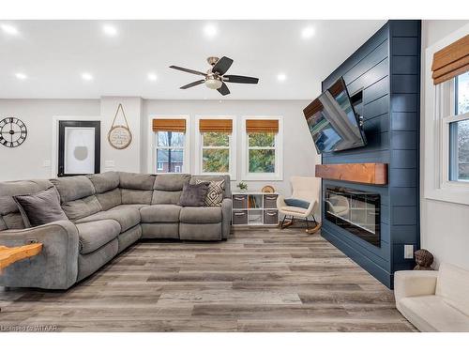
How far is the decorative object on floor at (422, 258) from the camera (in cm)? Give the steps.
Endpoints: (423, 248), (423, 270)
Physical span ~ 18.0 cm
Span in the image = 270 - 248 = 22 px
Focal length ~ 240 px
Distance = focal length * physical span / span in the image = 240 * 18.0 / 22 = 196.4 cm
